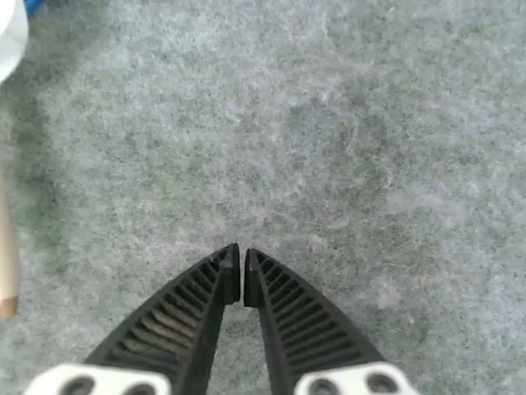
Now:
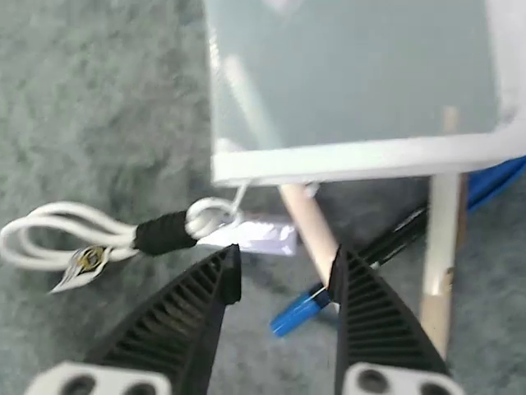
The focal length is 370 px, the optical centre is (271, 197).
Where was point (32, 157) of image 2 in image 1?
out of view
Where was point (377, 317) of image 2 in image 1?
on the gripper
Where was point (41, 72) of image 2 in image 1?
out of view
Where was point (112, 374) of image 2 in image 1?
on the gripper
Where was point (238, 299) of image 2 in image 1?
on the gripper
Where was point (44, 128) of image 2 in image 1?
out of view
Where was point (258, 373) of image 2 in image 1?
out of view
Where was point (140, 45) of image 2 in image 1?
out of view
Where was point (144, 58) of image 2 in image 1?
out of view
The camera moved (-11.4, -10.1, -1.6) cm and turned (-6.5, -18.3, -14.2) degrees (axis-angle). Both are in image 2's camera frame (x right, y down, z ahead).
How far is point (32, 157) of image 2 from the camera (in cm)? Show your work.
Same point in image 1: out of view, so can't triangulate
Depth ≈ 22.1 cm
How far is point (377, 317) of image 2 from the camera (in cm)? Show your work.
Same point in image 1: it moves with the camera, so can't triangulate
Depth ≈ 9.6 cm
